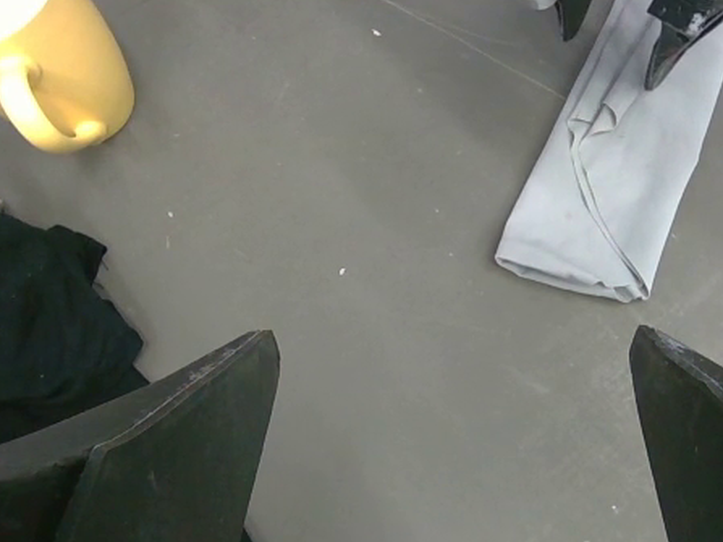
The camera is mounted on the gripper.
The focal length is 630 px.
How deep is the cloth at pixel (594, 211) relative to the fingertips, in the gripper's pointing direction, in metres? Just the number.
0.169
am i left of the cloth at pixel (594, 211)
Yes
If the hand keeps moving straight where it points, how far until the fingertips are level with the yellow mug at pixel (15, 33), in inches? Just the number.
6.9
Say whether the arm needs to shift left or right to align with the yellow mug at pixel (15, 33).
left
